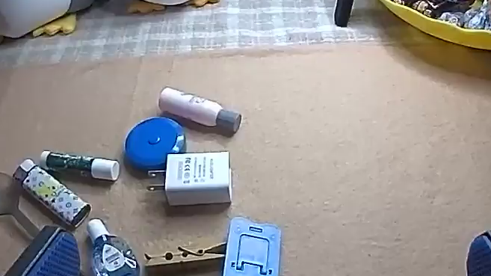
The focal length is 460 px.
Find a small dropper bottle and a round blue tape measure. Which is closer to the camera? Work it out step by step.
Small dropper bottle: at (112, 255), depth ≈ 28.9 cm
Round blue tape measure: at (153, 144), depth ≈ 36.1 cm
Depths: 28.9 < 36.1
Closer: small dropper bottle
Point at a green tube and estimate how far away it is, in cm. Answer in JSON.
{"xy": [78, 166], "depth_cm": 34.8}
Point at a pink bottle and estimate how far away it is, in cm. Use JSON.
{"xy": [199, 108], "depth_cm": 38.3}
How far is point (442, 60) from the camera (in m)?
0.44
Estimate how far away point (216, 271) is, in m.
0.30
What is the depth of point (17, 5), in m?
0.45
